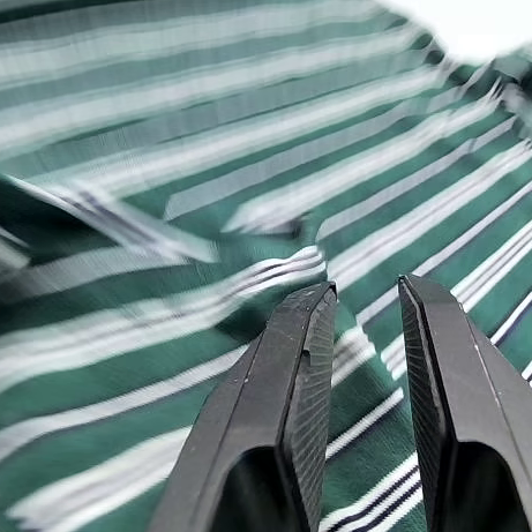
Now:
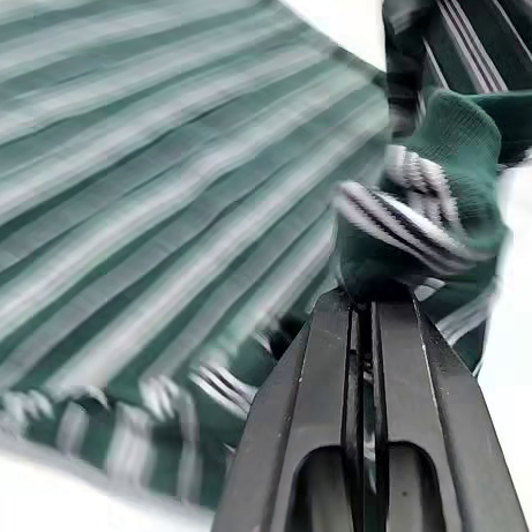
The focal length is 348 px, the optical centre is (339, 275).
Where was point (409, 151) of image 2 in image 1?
moved
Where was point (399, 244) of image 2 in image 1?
moved
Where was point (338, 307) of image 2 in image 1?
on the gripper
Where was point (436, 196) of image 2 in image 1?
moved
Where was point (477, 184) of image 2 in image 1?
moved
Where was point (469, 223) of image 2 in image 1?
moved
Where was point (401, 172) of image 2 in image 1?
moved
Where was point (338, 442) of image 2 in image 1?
on the gripper
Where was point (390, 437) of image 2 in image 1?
on the gripper
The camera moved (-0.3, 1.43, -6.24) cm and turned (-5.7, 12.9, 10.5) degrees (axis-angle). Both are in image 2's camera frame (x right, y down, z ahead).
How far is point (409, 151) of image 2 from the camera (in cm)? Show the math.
Same point in image 1: it moved, so can't triangulate
Depth ≈ 8.0 cm
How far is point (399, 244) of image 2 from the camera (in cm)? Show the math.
Same point in image 1: it moved, so can't triangulate
Depth ≈ 6.9 cm
